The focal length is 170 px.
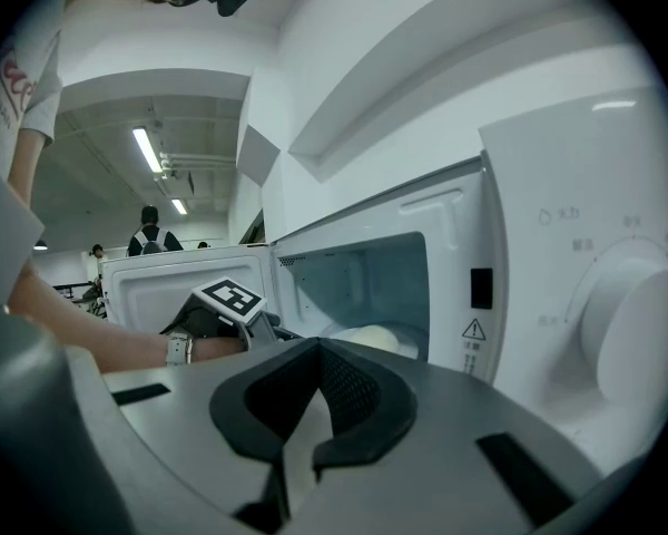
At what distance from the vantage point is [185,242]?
12.015ft

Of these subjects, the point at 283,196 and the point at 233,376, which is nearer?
the point at 233,376

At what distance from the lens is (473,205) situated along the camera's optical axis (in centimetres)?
7.3

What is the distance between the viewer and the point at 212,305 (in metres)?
0.13

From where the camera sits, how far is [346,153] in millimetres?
610

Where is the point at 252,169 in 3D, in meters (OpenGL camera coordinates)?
(-0.500, 0.597, -0.866)

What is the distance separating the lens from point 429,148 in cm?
36.4

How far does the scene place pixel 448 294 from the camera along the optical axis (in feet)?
0.31

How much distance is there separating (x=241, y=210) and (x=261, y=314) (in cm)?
268.3

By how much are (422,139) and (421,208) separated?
46.0cm

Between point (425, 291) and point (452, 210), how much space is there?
32.6 cm

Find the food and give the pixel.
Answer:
(370, 339)

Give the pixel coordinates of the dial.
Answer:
(626, 333)

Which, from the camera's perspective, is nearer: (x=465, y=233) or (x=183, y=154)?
(x=465, y=233)

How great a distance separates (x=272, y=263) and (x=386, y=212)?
271 mm

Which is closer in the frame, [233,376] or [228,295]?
[233,376]

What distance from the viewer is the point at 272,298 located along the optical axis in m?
0.33

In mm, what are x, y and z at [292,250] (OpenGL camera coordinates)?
(-68, 28, -266)

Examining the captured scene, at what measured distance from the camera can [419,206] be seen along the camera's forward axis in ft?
0.33
